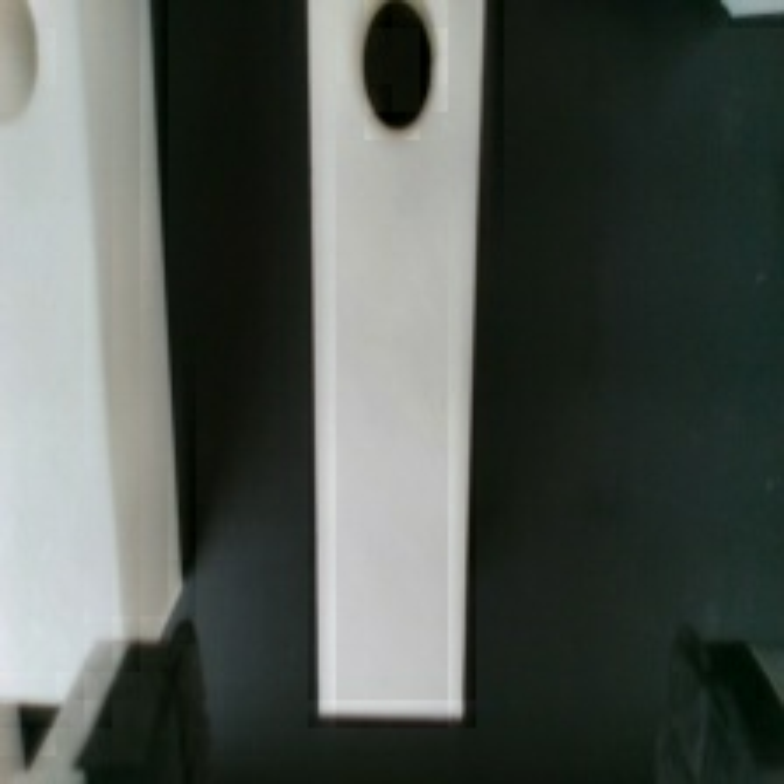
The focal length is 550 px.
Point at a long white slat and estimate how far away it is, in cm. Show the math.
Position in the image: (397, 421)
Edge pixels: (316, 360), (470, 360)
Apparent span = 470 - 316 = 154 px
Real span ≈ 3.0 cm
Depth = focal length · real span / apparent span = 550 · 3.0 / 154 = 10.7 cm
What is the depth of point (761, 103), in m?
0.126
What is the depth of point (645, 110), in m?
0.126
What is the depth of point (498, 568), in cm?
14.4
